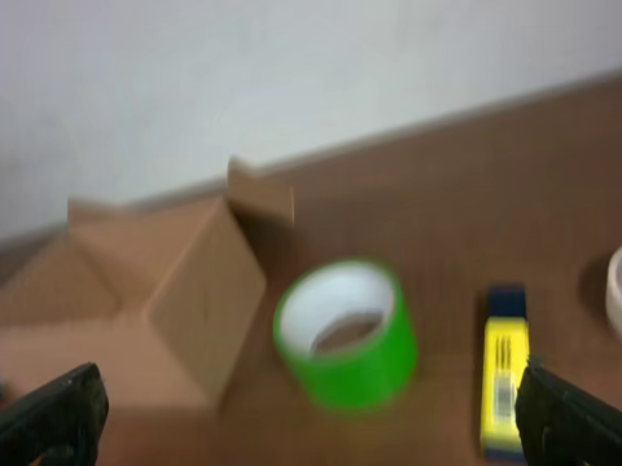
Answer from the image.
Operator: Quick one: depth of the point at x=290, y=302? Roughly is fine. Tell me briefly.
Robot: I'd estimate 305 millimeters.
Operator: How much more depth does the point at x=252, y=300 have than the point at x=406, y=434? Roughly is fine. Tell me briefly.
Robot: That's about 136 millimeters.
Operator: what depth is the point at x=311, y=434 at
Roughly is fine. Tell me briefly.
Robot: That's 267 millimeters.
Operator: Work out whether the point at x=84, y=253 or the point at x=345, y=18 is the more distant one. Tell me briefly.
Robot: The farther one is the point at x=345, y=18.
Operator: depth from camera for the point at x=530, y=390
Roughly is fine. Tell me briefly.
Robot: Maybe 89 millimeters.
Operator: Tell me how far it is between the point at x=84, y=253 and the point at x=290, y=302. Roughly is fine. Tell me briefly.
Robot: Around 257 millimeters, point to point.
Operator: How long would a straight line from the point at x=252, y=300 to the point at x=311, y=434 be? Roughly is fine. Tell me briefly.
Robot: They're about 143 millimeters apart.
